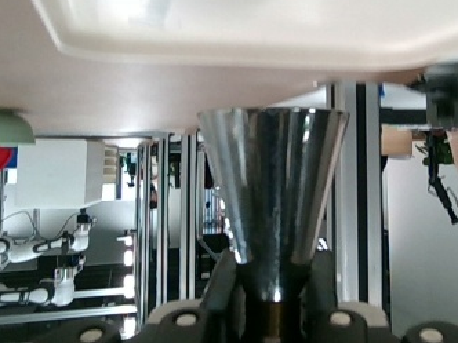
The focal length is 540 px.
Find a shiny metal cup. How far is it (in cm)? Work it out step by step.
Location: (272, 157)
Edges: (273, 109), (273, 300)
Size in the image = 300 − 109 = 191 px
True size ≈ 4.8 cm
Distance from the camera = focal length × true size ÷ size in the image = 540 × 4.8 ÷ 191 = 13.6 cm
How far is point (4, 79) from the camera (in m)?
0.500
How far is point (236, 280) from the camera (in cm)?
14.0
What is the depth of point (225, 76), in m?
0.487
